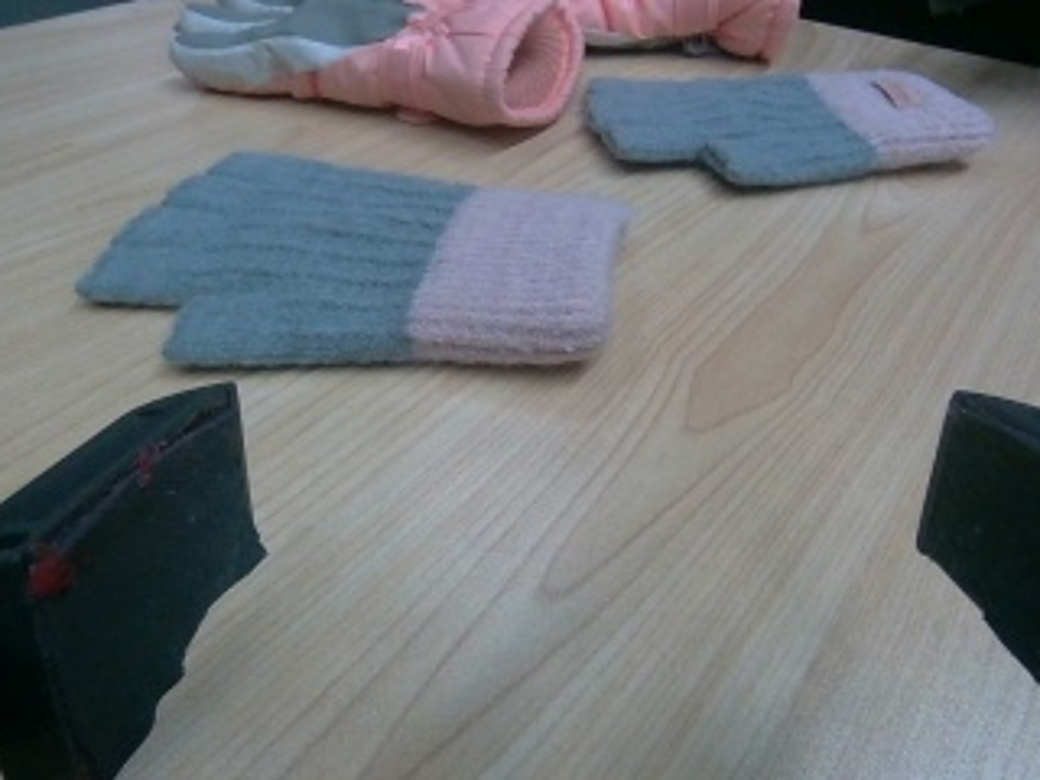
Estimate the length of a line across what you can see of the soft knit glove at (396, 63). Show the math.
Physical size ~ 18.8 cm
Opposite edges: (177, 63), (580, 63)
Size in the image = 580 - 177 = 403 px
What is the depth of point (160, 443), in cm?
7.6
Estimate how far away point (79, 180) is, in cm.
26.9
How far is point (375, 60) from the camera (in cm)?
29.7
